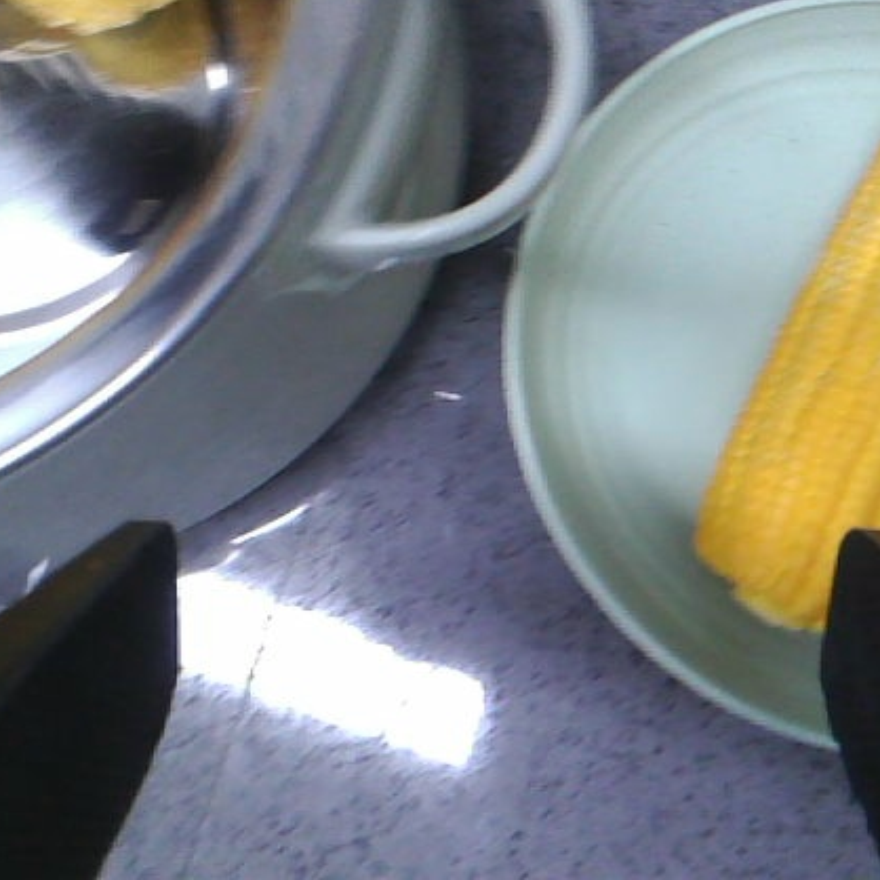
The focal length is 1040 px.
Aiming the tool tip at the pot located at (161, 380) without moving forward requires 5.8 centimetres left and 0.4 centimetres up.
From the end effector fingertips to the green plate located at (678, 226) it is 19.0 centimetres.
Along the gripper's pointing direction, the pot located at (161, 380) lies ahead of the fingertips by 5.7 centimetres.
